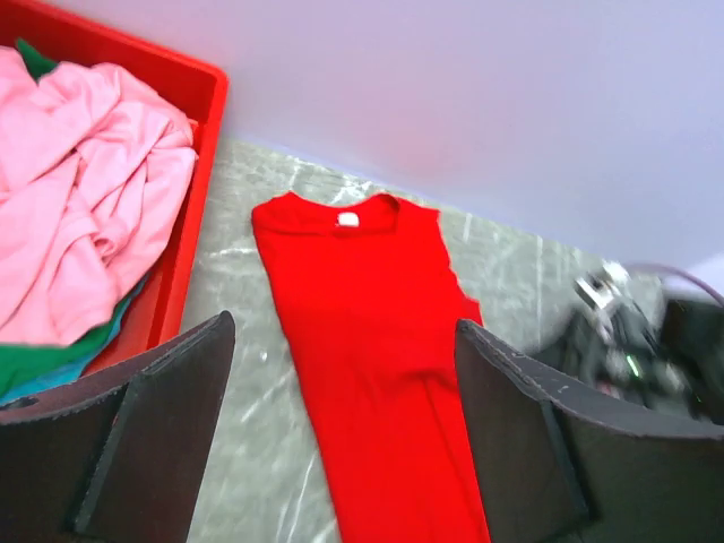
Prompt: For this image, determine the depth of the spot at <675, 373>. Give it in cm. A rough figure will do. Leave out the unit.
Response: 45

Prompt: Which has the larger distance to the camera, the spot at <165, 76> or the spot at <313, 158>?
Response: spot at <313, 158>

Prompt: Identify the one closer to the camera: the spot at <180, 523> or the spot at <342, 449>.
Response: spot at <180, 523>

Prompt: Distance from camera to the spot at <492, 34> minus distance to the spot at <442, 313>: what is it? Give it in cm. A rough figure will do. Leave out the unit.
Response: -12

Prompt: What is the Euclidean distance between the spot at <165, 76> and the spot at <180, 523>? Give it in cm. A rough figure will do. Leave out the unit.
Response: 48

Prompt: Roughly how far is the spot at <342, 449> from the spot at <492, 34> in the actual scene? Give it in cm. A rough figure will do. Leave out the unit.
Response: 44

